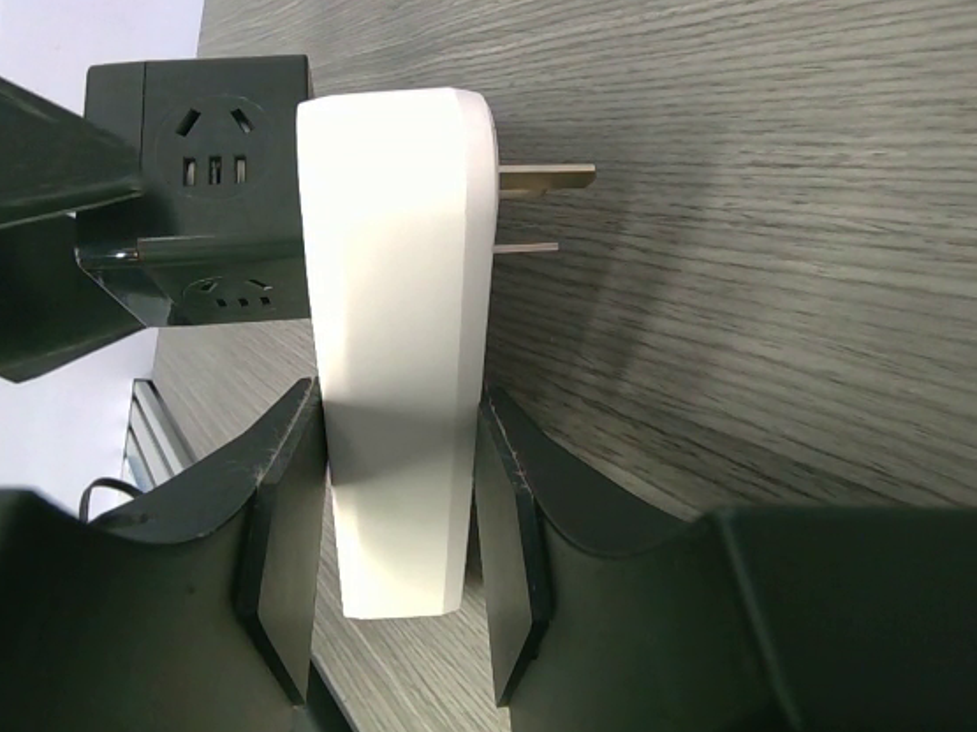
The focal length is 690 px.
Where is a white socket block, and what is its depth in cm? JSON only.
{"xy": [400, 168], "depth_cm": 10.7}
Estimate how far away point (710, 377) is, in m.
0.13
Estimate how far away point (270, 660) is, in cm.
8.6
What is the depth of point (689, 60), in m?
0.14
